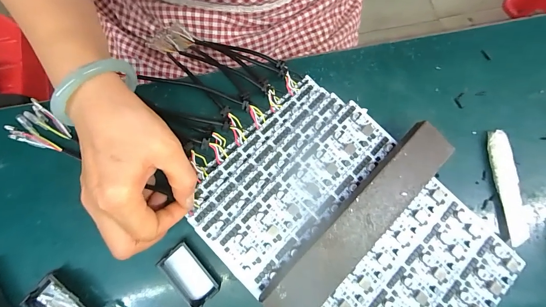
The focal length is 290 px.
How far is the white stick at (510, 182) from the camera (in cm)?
28.3
